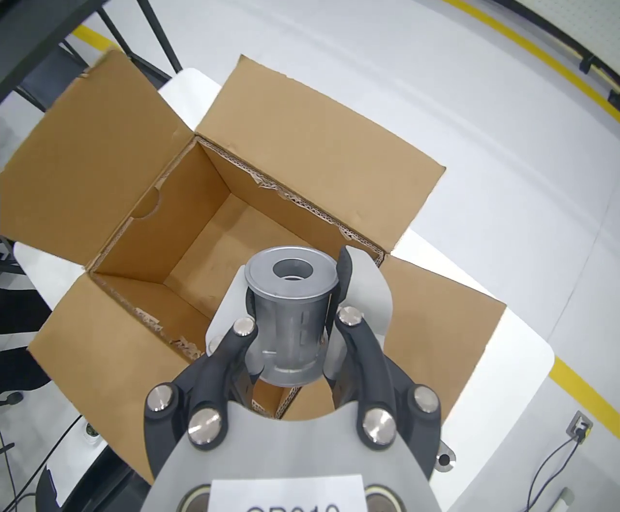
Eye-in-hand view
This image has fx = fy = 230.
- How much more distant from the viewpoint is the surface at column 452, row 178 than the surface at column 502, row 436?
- The gap is 76.9 centimeters.
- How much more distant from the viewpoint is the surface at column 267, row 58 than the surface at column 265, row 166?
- The gap is 95.8 centimeters.
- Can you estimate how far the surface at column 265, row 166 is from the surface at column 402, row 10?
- ~184.2 centimeters
